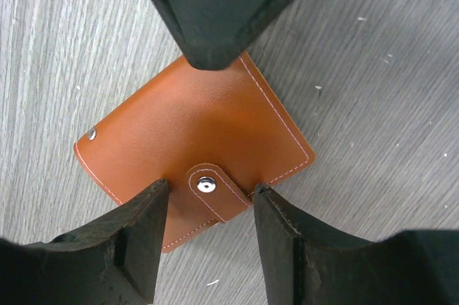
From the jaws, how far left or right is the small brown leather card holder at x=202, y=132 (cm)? left 0.3
